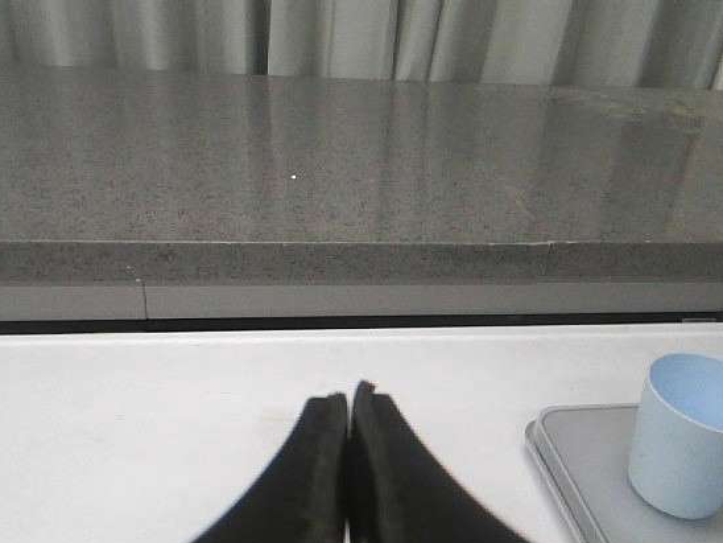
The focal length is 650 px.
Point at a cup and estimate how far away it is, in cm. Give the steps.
Pixel: (699, 439)
Opposite edges: (684, 518), (717, 358)
Apparent size = sqrt((717 - 684)^2 + (518 - 358)^2) = 163 px
Actual size ≈ 10.1 cm
Depth = focal length * actual size / apparent size = 650 * 10.1 / 163 = 40.3 cm
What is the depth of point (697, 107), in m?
1.092
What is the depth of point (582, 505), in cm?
41.6
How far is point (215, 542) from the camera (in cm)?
7.3
